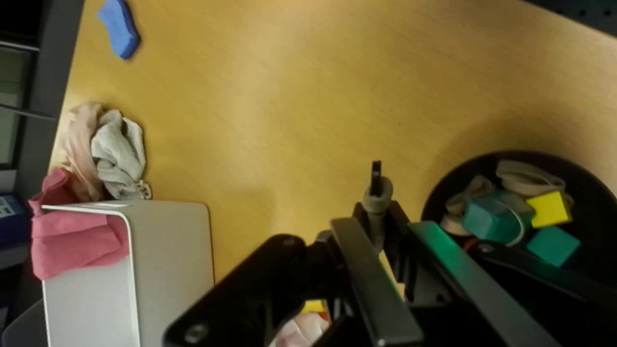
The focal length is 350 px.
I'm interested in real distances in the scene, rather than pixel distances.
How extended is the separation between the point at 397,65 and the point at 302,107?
0.15 metres

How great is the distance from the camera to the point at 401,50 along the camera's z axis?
0.44 m

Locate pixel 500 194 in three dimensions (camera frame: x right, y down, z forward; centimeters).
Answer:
(19.8, 2.0, 36.9)

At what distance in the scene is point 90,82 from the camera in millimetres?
832

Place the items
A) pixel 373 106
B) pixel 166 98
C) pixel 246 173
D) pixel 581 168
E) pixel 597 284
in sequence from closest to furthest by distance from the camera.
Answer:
pixel 597 284 → pixel 581 168 → pixel 373 106 → pixel 246 173 → pixel 166 98

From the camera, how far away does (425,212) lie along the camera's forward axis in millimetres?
399

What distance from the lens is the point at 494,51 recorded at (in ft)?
1.26

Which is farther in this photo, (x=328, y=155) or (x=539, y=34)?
(x=328, y=155)

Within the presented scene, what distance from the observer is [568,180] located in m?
0.35

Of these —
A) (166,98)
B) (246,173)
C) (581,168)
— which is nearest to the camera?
(581,168)

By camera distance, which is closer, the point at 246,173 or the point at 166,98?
the point at 246,173

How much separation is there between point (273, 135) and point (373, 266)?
47.5 cm

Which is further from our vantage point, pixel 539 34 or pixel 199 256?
pixel 199 256

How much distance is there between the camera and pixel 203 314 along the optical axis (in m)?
0.09

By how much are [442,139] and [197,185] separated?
452 millimetres

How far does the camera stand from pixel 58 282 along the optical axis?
2.325 feet

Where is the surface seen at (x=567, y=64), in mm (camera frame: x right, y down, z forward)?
(257, -110, 353)

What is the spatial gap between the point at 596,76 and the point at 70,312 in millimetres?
930

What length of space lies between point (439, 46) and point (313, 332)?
41.0 cm

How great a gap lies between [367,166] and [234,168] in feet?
0.82

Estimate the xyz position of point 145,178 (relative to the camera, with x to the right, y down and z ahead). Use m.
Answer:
(-0.353, 0.007, 0.761)

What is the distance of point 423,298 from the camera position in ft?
0.41

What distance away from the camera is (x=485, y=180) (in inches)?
15.17
